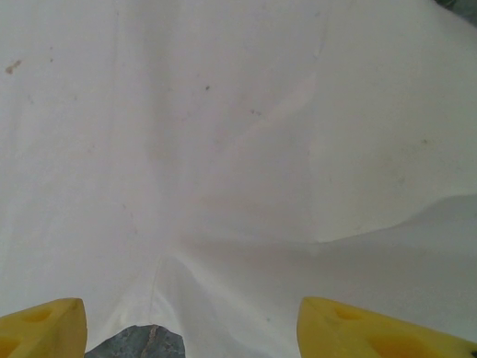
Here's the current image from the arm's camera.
find the forward offset of the cloth seen at (191, 146) from the fingertips along the approach axis
(1) 6.1 inches
(2) 9.2 inches
(3) 13.9 inches
(4) 4.0 inches
(4)
Check whether the end effector's approach axis comes within 0.71 inches of the cloth seen at (191, 146).
(1) No
(2) Yes
(2)
